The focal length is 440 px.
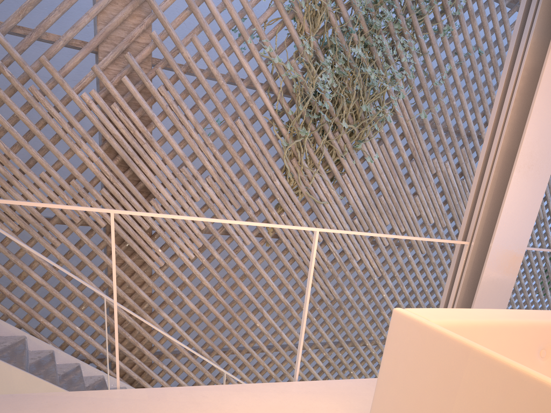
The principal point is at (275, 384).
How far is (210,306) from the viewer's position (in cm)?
274

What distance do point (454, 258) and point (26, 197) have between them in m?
1.95

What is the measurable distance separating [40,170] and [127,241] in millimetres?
1648

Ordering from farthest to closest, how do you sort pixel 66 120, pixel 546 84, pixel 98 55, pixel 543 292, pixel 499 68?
1. pixel 543 292
2. pixel 66 120
3. pixel 499 68
4. pixel 98 55
5. pixel 546 84

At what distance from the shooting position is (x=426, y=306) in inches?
144

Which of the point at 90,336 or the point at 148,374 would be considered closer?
the point at 90,336

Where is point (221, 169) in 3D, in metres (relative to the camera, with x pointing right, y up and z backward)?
(-0.30, 1.19, -2.45)

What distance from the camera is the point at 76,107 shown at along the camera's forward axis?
10.8ft

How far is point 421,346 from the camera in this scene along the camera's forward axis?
98 centimetres

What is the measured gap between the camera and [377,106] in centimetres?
273

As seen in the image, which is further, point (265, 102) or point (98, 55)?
point (265, 102)

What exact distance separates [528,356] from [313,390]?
0.61 meters

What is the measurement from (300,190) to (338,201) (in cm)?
28

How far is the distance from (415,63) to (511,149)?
172cm

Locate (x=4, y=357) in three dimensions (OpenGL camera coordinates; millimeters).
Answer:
(-1255, 125, -2051)

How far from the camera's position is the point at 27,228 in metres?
2.16

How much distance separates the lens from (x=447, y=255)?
3.53m

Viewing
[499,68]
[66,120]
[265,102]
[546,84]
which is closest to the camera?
[546,84]

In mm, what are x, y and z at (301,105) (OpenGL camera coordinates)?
(141, 1534, -2435)

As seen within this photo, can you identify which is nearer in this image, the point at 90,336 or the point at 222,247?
the point at 90,336

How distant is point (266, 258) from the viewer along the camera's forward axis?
9.13ft

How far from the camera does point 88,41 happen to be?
3156 millimetres

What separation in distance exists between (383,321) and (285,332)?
1.39m
